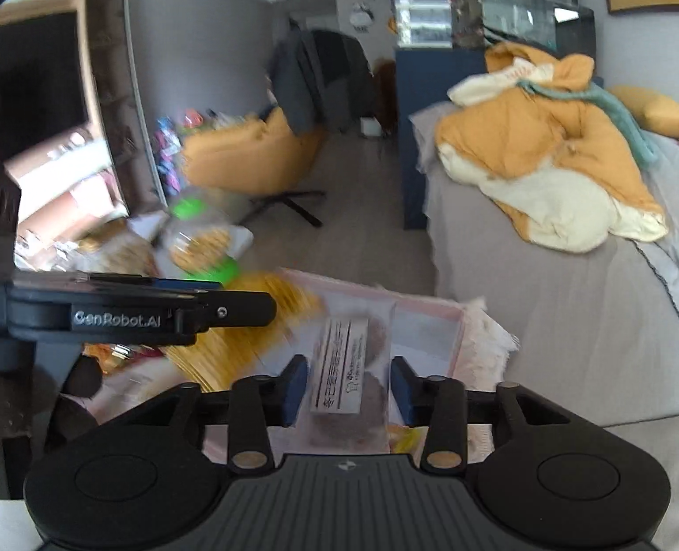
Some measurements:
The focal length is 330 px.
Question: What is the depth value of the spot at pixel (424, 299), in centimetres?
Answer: The depth is 28.8 centimeters.

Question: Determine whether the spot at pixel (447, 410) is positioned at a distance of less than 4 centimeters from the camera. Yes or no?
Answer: no

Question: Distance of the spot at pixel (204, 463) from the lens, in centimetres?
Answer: Estimated at 5.1 centimeters.

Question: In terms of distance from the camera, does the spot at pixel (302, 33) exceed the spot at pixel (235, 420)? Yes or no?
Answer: yes

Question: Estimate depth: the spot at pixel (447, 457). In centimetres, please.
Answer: It's roughly 5.5 centimeters from the lens.

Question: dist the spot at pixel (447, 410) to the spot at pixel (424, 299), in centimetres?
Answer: roughly 22.1 centimeters

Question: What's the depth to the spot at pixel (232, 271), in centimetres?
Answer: It's about 38.7 centimeters away.

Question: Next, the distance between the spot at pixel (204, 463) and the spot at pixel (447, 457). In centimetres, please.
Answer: Best guess: 4.7 centimeters.

